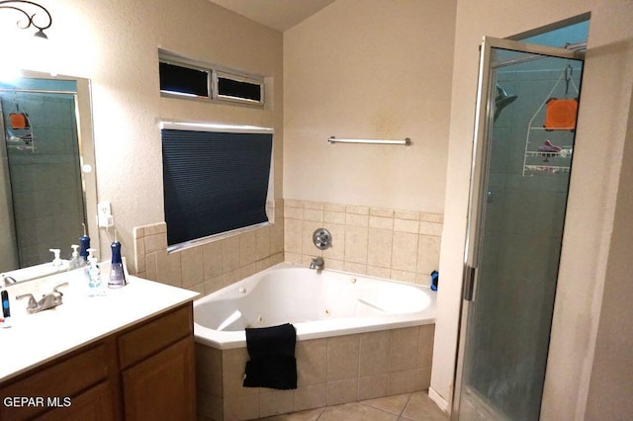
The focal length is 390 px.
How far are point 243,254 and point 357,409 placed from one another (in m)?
1.42

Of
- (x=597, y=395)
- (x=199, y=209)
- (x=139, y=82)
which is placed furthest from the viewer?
(x=199, y=209)

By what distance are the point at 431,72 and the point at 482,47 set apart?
1.51m

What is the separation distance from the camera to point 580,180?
1500 mm

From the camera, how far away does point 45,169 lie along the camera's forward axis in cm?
183

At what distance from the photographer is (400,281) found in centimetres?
315

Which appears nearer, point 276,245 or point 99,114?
point 99,114

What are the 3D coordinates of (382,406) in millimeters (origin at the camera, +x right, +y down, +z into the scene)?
(407, 1213, 2418)

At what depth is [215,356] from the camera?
7.06ft

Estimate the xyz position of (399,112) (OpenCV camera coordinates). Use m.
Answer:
(0.63, -0.76, 3.01)

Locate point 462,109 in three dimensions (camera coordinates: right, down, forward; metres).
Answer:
(0.80, -0.56, 2.15)

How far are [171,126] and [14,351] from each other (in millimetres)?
1507

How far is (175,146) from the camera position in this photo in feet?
8.32

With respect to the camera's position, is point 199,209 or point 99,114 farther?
point 199,209

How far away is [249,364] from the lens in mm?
2193

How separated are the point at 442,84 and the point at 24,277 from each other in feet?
9.03

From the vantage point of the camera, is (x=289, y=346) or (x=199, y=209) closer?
(x=289, y=346)

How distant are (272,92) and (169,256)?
163 centimetres

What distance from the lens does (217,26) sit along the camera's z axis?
8.79ft

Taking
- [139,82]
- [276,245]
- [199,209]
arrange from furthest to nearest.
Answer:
[276,245]
[199,209]
[139,82]

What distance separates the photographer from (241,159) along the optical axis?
3.12 meters

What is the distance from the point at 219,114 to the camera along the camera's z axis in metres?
2.79

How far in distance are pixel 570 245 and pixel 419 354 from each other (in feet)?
4.27
